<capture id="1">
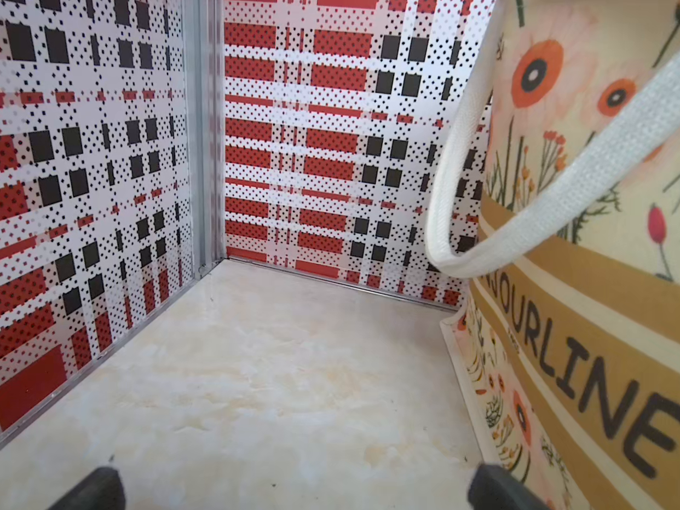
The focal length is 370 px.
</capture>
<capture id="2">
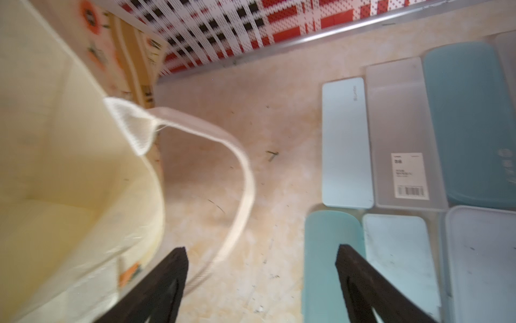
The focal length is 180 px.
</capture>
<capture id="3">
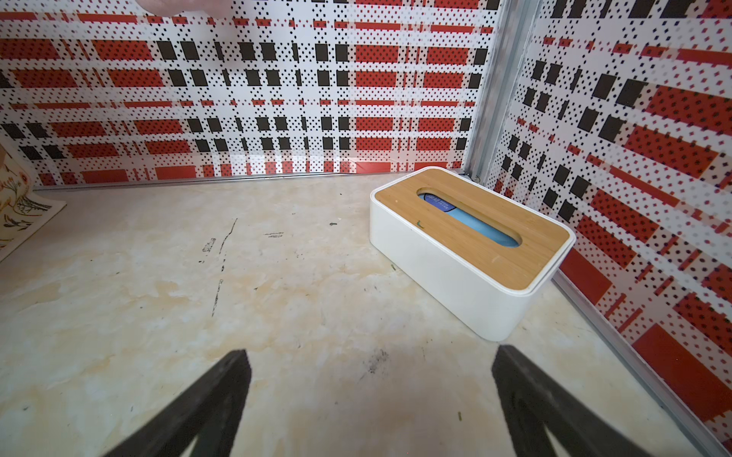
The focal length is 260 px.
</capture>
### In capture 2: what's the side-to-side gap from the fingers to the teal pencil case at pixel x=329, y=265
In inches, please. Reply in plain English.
Maybe 3.7 inches right.

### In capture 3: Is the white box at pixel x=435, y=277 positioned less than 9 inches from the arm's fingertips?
Yes

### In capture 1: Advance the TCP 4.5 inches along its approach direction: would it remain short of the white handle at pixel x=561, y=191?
No

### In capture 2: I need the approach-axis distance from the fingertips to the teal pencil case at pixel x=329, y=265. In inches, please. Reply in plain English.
Roughly 3.8 inches ahead of the tips.

